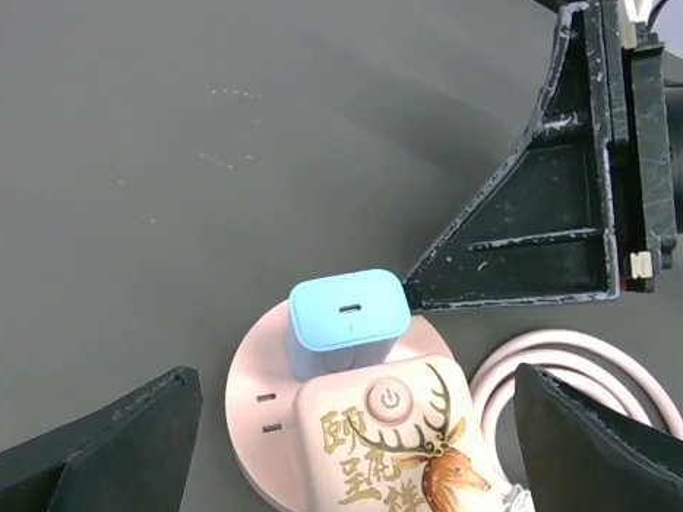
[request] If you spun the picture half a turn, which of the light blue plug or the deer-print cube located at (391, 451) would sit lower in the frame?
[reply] the light blue plug
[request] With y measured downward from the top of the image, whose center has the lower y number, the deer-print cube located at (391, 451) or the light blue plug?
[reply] the light blue plug
